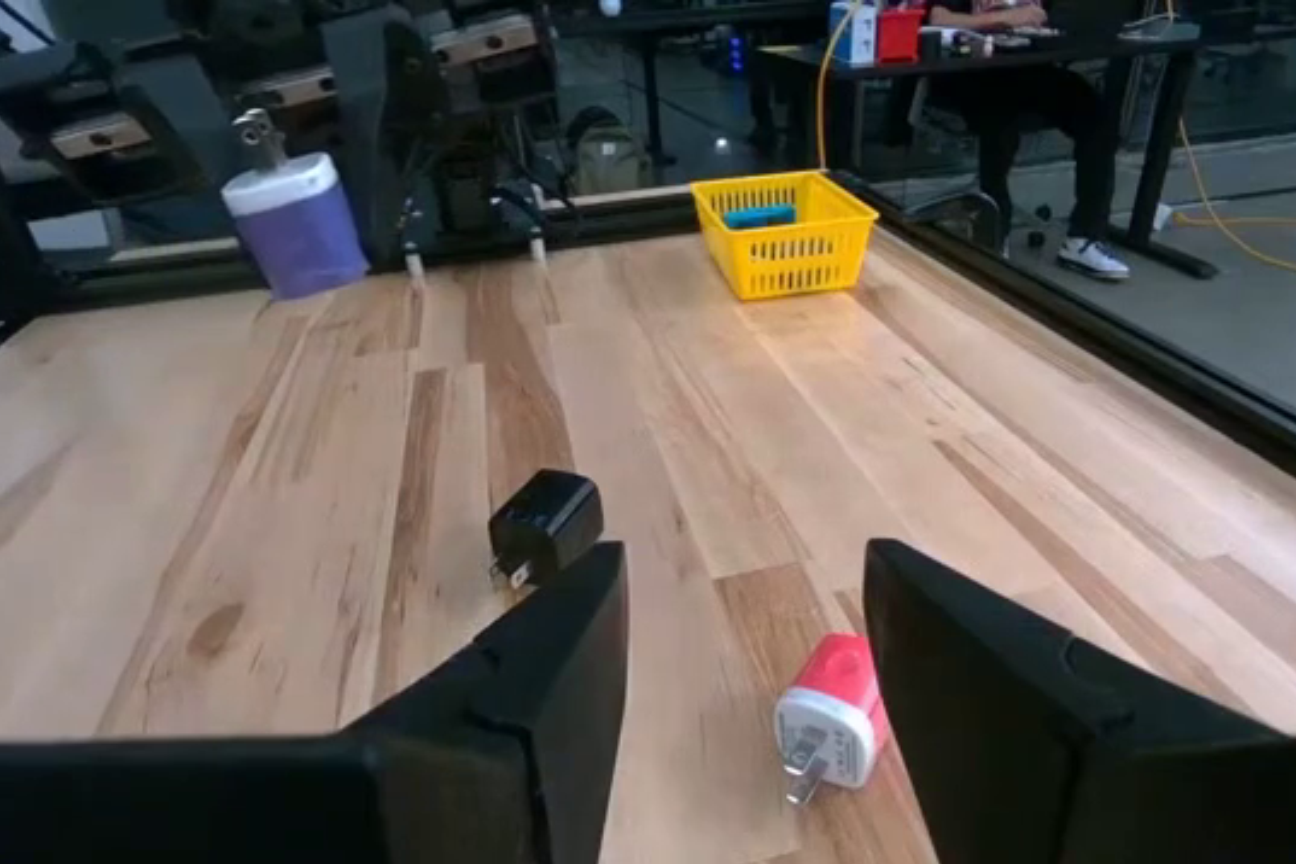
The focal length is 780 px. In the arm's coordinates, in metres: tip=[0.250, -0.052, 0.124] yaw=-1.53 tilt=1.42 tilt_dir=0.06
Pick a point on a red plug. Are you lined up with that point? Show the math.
Red plug: at (829, 710)
Where the gripper would land, going straight down: below the picture
Offset right in the picture ≈ 0.023 m
Offset up in the picture ≈ 0.069 m
Picture right, in the arm's axes = (cos(yaw), sin(yaw)) = (cos(-1.53), sin(-1.53)) = (0.041, -0.999)
Picture up, in the arm's axes = (-sin(yaw), cos(yaw)) = (0.999, 0.041)
Move = offset right × picture right + offset up × picture up = 0.023 × (0.041, -0.999) + 0.069 × (0.999, 0.041) = (0.070, -0.020) m
Target = tip + move = (0.250, -0.052) + (0.070, -0.020) = (0.320, -0.072) m
Length of the move = √(0.070² + (-0.020)²) = 0.073 m
Lined up (within 0.02 m)? 0.073 ≥ 0.02, so no
